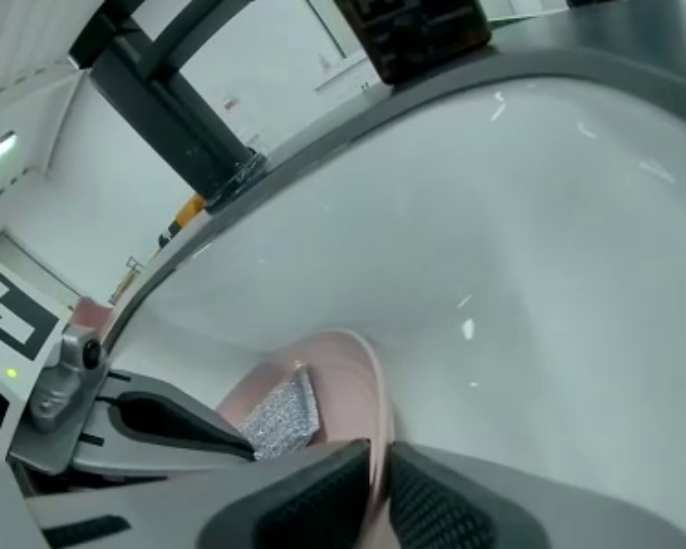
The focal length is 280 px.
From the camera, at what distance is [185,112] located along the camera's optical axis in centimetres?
17.9

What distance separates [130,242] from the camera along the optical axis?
12.225 ft

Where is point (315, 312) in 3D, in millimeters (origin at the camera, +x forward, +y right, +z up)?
(217, -22, -29)

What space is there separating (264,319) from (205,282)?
0.202 ft

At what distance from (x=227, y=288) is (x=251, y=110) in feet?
9.274

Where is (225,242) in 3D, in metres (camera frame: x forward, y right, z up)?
(0.209, -0.089, 0.025)

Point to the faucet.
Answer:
[167, 70]

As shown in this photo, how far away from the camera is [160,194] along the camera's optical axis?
3213 mm

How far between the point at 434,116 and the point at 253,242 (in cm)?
14.3

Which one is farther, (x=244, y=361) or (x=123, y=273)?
(x=123, y=273)

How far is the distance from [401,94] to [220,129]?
0.478ft

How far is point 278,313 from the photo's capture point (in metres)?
0.231

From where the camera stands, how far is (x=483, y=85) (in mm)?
108

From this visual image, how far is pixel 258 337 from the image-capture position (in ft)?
0.833

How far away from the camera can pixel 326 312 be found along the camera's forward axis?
213 mm

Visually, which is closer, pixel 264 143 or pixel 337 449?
pixel 337 449

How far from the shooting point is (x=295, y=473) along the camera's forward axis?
7.2 centimetres

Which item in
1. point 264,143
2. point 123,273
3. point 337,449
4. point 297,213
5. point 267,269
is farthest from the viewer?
point 123,273
